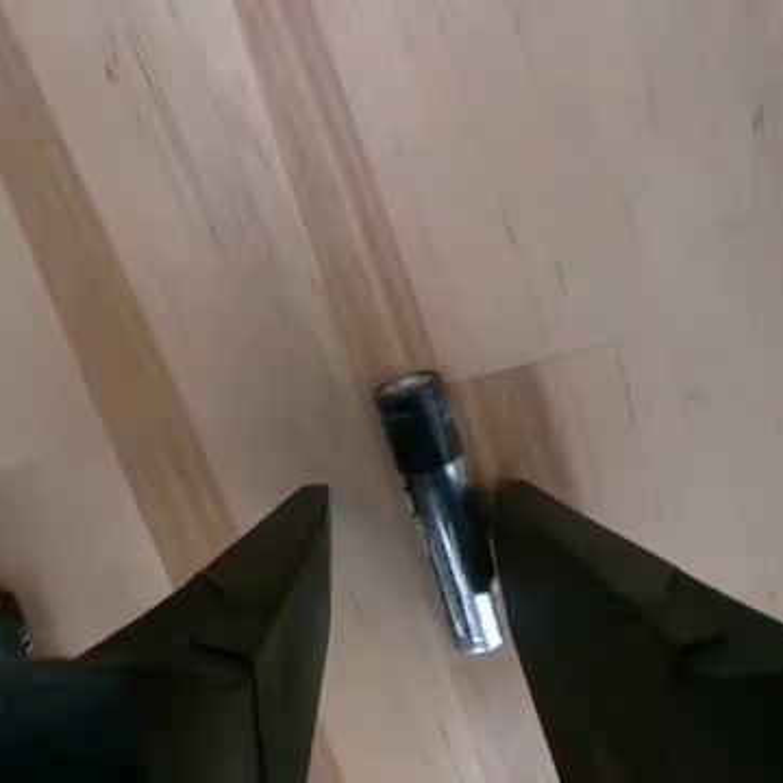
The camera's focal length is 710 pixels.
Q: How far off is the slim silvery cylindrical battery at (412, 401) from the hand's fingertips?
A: Close to 2.1 centimeters.
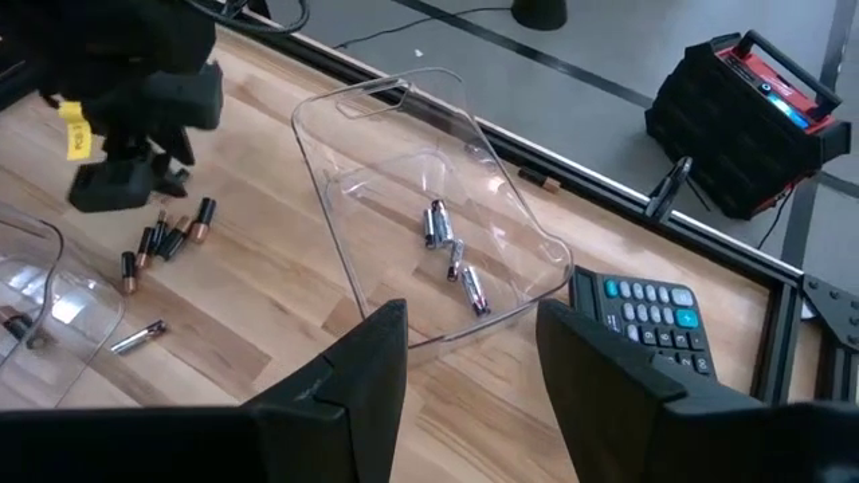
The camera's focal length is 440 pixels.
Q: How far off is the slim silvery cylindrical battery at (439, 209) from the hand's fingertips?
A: Close to 36.9 centimeters.
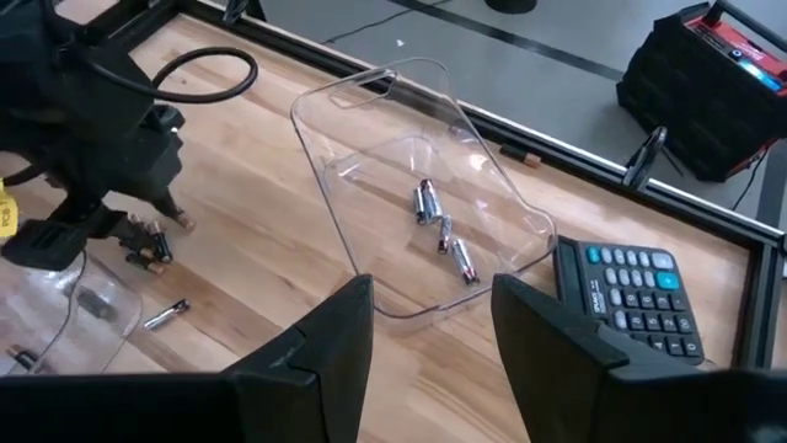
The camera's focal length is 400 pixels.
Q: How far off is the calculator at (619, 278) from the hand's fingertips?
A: Close to 36.3 centimeters.
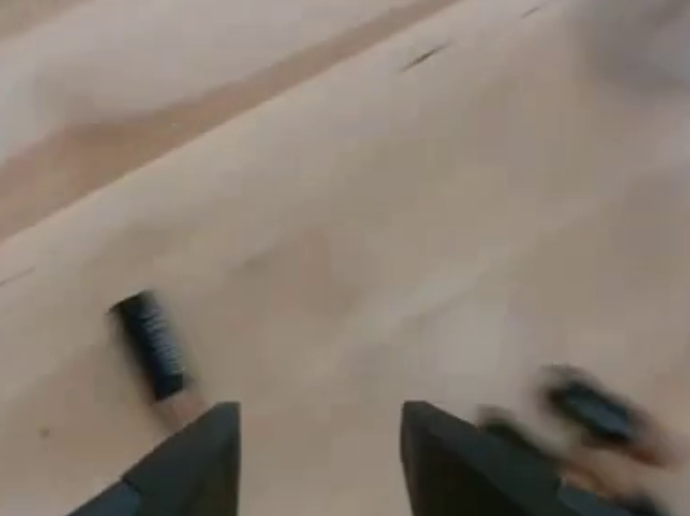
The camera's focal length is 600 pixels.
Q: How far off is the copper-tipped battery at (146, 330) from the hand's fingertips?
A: Close to 10.0 centimeters.
